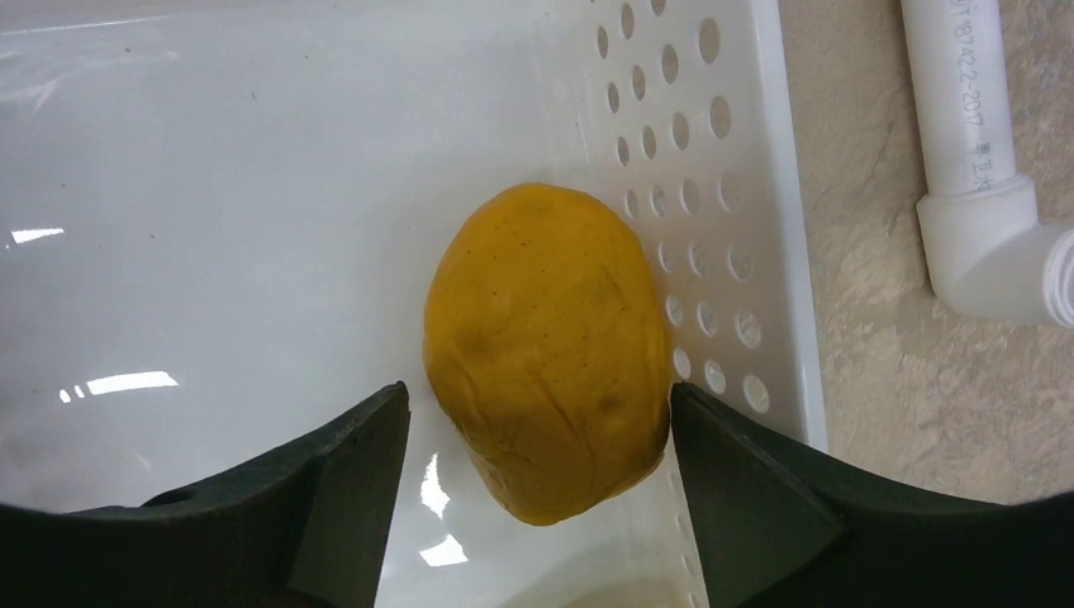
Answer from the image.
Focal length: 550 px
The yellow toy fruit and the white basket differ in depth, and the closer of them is the yellow toy fruit.
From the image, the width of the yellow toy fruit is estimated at 5.7 cm.
